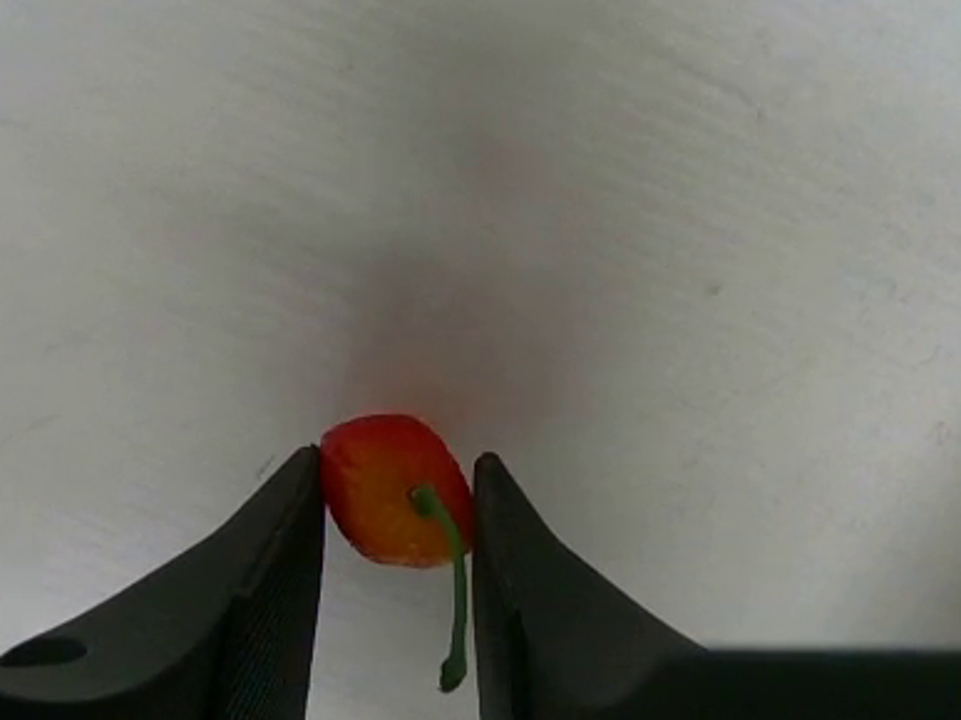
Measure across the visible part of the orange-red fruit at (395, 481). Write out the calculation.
True size ≈ 2.2 cm
Endpoints: (384, 415), (409, 565)
Size in the image = sqrt((409 - 384)^2 + (565 - 415)^2) = 152 px
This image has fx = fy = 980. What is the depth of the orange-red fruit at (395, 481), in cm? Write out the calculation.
Distance from the camera = focal length * true size / size in the image = 980 * 2.2 / 152 = 14.2 cm
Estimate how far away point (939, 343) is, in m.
0.131
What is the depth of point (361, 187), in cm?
13.2
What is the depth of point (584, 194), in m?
0.128
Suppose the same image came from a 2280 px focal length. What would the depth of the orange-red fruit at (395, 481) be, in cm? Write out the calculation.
Distance from the camera = focal length * true size / size in the image = 2280 * 2.2 / 152 = 33.0 cm
